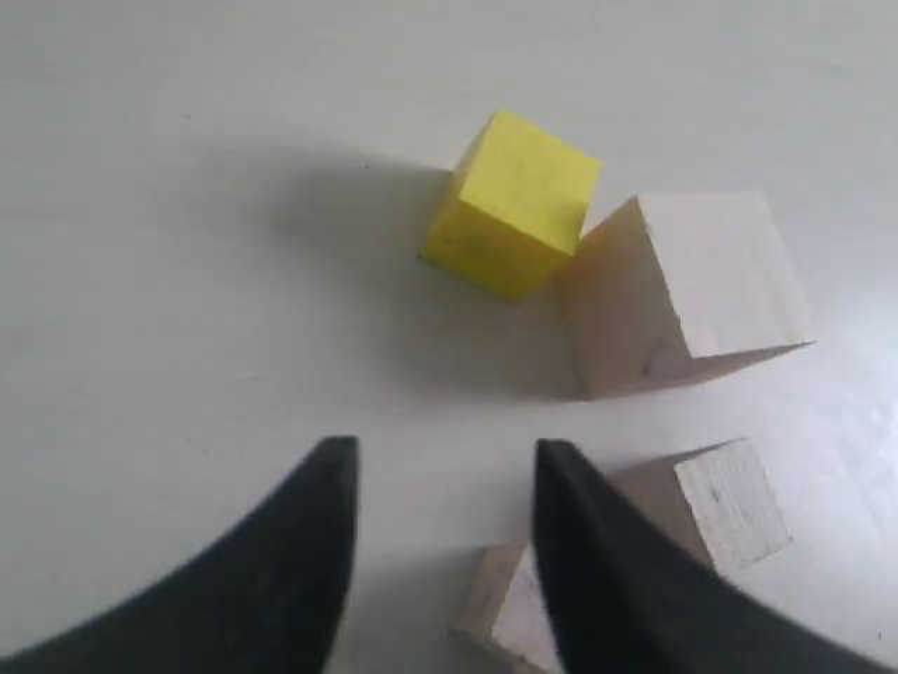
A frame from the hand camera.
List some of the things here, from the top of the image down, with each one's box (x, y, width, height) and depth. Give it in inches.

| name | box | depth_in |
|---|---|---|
| yellow cube | [421, 110, 180, 189] | 12.4 |
| wooden block | [557, 192, 255, 205] | 12.0 |
| wooden block | [453, 440, 338, 234] | 12.1 |

